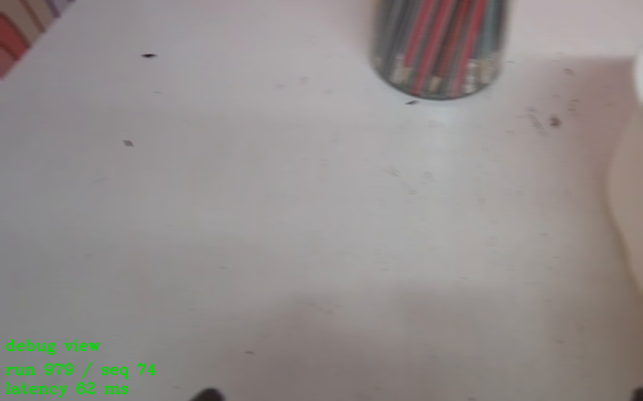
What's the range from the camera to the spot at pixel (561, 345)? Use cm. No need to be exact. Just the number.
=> 14
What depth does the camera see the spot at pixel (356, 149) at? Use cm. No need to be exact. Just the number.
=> 21
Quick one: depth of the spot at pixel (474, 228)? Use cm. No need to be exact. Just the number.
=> 18
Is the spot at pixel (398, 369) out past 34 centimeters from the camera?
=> no
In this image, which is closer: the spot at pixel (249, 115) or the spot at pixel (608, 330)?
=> spot at pixel (608, 330)
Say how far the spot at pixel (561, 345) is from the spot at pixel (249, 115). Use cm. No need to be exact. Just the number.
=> 19
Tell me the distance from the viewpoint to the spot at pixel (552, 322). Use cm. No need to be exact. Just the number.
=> 15
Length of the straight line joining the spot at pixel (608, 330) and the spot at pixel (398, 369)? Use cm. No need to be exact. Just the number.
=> 8
